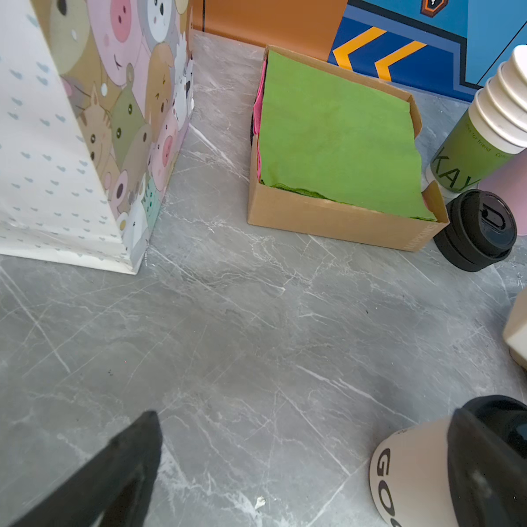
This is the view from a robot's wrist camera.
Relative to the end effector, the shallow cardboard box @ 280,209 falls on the left.
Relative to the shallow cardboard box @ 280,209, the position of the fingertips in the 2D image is lower.
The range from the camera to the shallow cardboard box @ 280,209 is 281 millimeters.
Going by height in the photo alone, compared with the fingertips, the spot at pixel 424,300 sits higher.
